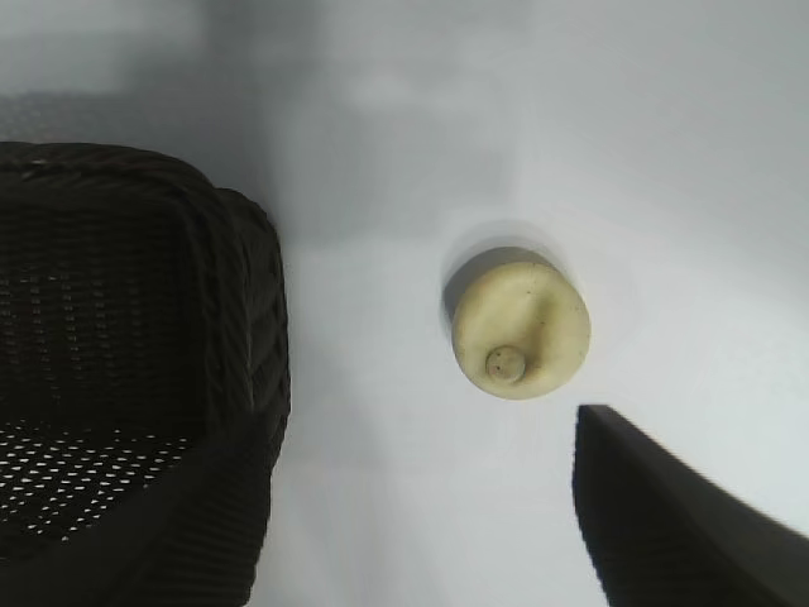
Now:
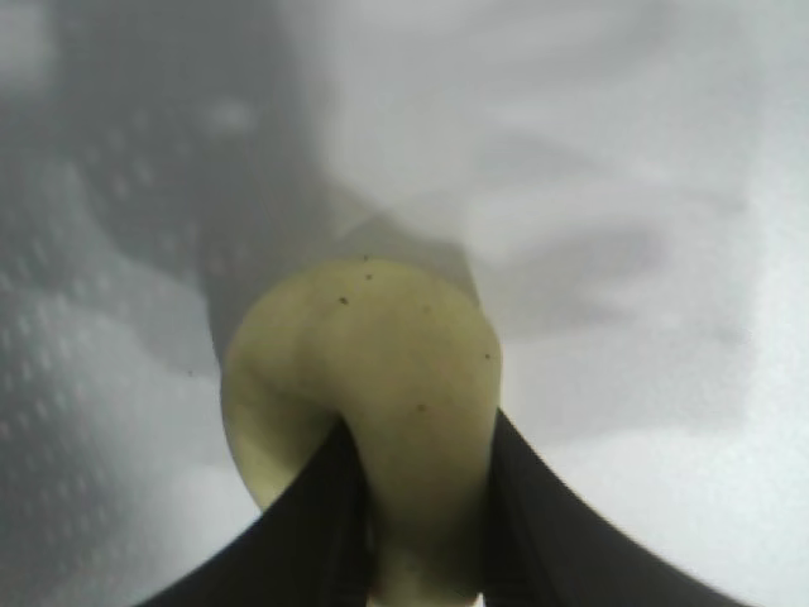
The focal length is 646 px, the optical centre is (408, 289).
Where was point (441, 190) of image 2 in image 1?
[558, 229]
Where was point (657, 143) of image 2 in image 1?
[655, 224]
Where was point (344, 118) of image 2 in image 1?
[522, 192]
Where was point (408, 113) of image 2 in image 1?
[550, 194]
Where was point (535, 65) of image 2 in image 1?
[608, 184]
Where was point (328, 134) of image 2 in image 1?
[513, 197]
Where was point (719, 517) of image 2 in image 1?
[662, 404]
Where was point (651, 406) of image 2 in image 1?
[637, 343]
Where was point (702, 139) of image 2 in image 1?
[674, 226]
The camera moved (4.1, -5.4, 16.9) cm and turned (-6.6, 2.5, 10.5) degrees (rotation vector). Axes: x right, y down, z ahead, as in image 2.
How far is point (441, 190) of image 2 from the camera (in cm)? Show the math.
Match in image 1: (558, 229)
Lens distortion: small
Corrected for the turn = (558, 229) rotated by (6.6, -2.5, -10.5) degrees = (511, 130)
Parallax in x = 511 - 441 = 70 px
Pixels from centre = 511 - 408 = 103 px
Depth = (focal length * move right - pixels from centre * move ahead) / parallax = (646 * 4.1 - 103 * 16.9) / 70 = (2648.6 - 1740.7) / 70 = 907.9 / 70 = 13.0 cm
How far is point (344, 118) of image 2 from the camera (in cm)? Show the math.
Match in image 1: (522, 192)
Lens distortion: small
Corrected for the turn = (522, 192) rotated by (6.6, -2.5, -10.5) degrees = (469, 98)
Parallax in x = 469 - 344 = 125 px
Pixels from centre = 469 - 408 = 61 px
Depth = (focal length * move right - pixels from centre * move ahead) / parallax = (646 * 4.1 - 61 * 16.9) / 125 = (2648.6 - 1030.9) / 125 = 1617.7 / 125 = 12.9 cm
